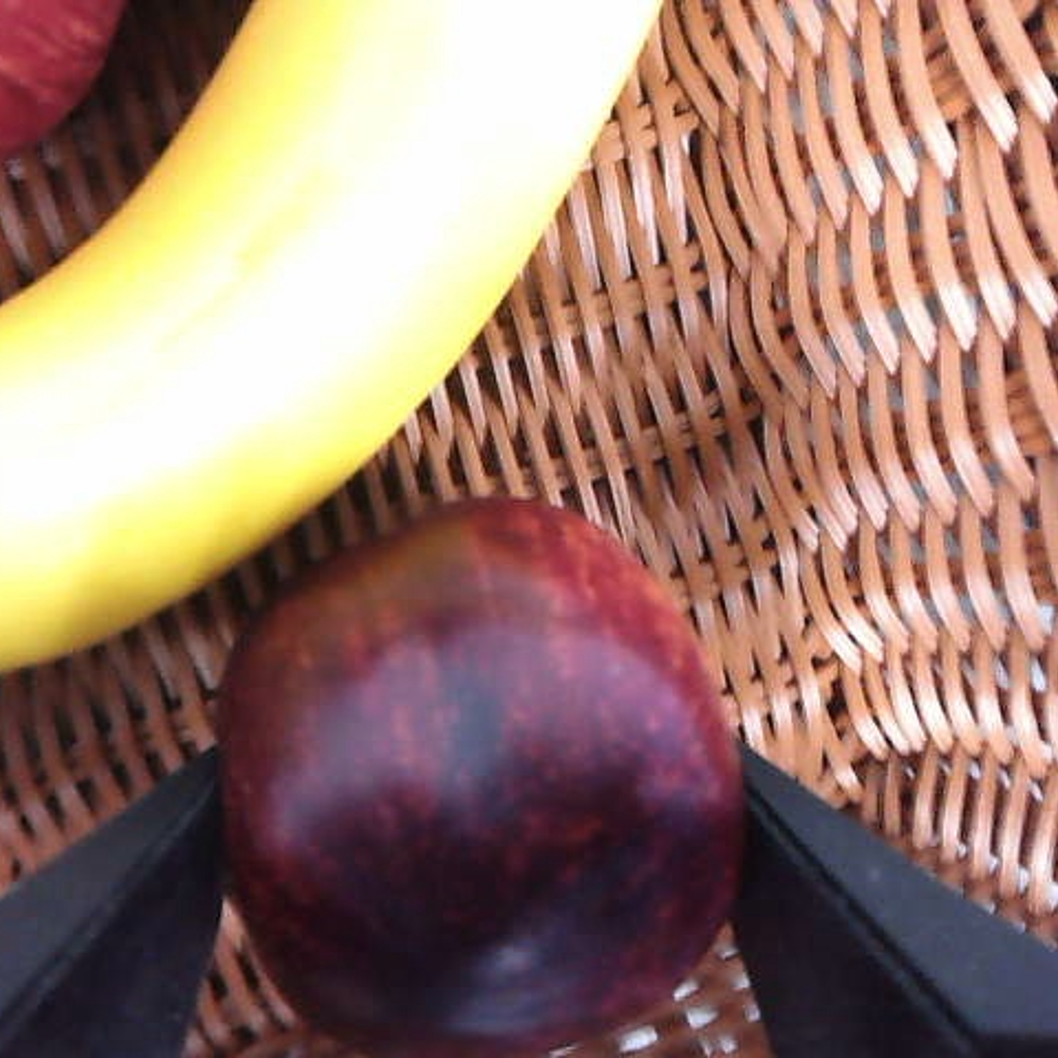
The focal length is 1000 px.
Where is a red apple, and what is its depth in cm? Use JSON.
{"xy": [483, 765], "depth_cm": 9.3}
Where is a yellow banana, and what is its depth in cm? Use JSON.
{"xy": [67, 463], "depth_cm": 10.4}
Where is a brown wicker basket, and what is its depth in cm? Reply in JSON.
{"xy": [829, 336], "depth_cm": 14.4}
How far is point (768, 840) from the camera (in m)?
0.10
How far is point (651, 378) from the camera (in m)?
0.16
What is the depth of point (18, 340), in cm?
10.7
